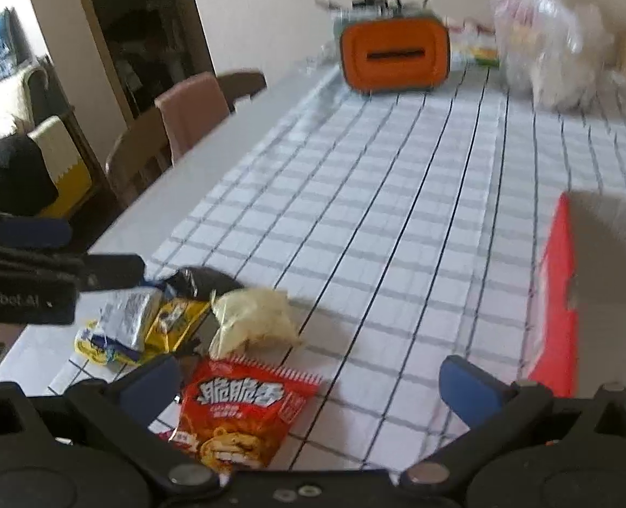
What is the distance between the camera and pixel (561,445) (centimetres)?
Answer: 5.6cm
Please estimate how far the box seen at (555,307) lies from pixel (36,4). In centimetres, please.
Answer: 232.6cm
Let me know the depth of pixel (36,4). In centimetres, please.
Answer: 137.2cm
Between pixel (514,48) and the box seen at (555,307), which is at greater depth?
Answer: pixel (514,48)
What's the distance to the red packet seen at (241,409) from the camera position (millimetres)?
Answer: 278mm
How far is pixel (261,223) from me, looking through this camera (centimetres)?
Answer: 47.9cm
